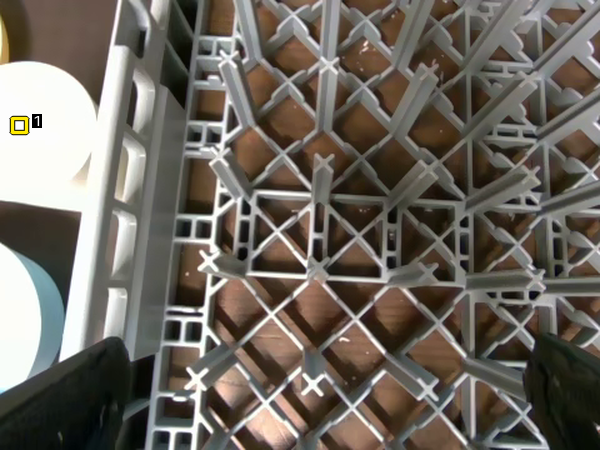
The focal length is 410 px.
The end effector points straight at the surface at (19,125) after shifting 0.157 m to the left and 0.031 m up.
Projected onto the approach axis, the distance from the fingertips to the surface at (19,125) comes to 0.137 m.
